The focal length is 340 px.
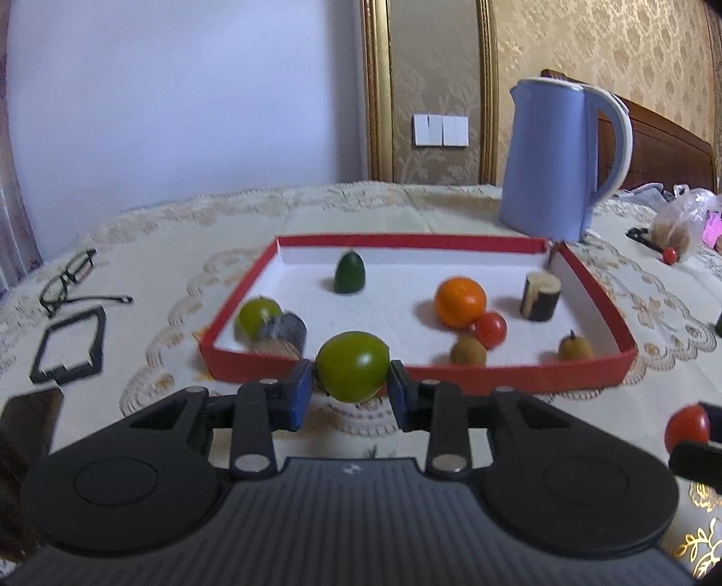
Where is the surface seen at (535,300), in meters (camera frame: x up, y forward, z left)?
(-0.013, 0.253, -0.155)

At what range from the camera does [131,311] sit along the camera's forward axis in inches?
12.10

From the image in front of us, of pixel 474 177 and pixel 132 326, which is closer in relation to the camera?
pixel 132 326

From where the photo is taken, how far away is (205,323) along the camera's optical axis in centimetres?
28.3

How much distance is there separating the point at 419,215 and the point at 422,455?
1.286 ft

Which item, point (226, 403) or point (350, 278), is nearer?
point (226, 403)

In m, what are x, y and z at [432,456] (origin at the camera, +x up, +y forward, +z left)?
(-0.036, 0.063, -0.017)

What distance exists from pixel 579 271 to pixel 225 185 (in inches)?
36.47

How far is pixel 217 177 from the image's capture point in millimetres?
907

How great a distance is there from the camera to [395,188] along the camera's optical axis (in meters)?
0.65

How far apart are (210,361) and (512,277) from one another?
294 millimetres

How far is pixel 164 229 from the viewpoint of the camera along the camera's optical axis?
0.52m

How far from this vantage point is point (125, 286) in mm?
354

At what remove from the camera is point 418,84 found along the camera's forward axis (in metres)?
0.80

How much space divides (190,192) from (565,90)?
96.6 centimetres

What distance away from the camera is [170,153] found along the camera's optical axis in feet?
2.75
